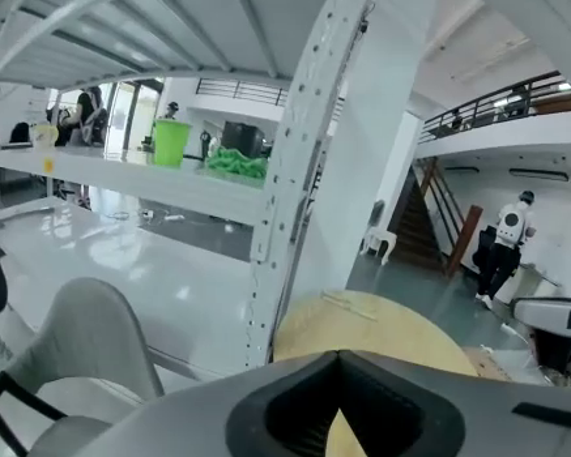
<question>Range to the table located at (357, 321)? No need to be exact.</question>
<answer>51 cm</answer>
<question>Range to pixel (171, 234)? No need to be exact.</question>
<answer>194 cm</answer>
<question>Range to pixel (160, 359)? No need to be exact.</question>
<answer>42 cm</answer>
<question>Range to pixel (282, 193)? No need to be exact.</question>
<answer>28 cm</answer>
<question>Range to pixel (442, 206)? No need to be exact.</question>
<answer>370 cm</answer>
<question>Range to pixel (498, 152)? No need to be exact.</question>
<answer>226 cm</answer>
